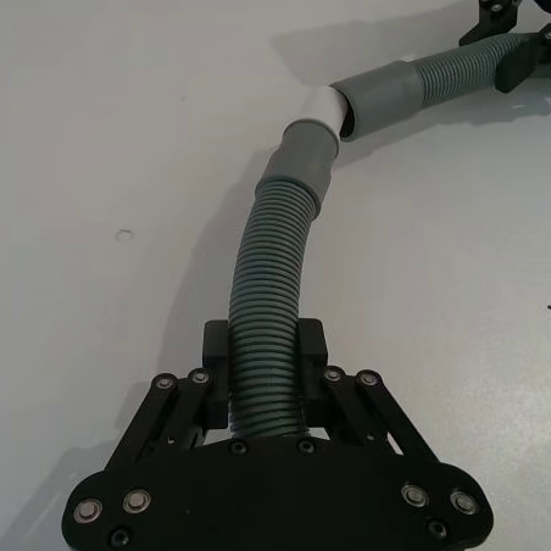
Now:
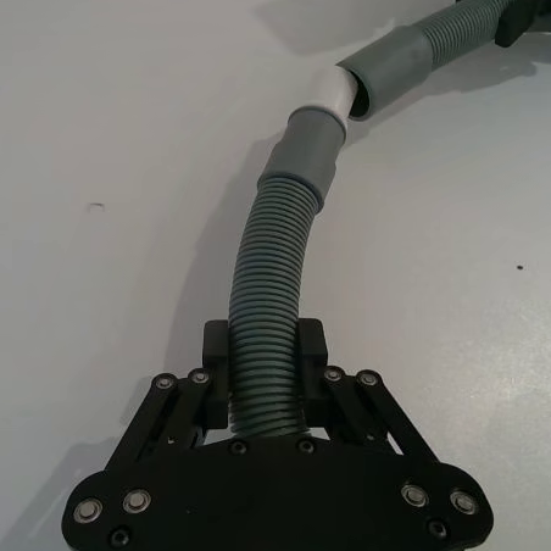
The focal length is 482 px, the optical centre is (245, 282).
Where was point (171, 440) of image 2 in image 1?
on the gripper
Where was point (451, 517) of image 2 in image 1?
on the gripper
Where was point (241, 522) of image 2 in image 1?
on the gripper
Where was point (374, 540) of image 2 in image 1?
on the gripper
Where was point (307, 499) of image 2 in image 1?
on the gripper
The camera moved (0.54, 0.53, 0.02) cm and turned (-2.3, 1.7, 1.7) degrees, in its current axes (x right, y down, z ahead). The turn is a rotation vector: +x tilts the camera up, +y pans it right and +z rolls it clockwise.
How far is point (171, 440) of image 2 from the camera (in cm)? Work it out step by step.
Match in image 1: it moves with the camera, so can't triangulate
Depth ≈ 12.3 cm
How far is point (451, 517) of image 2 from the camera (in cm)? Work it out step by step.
Match in image 1: it moves with the camera, so can't triangulate
Depth ≈ 9.4 cm
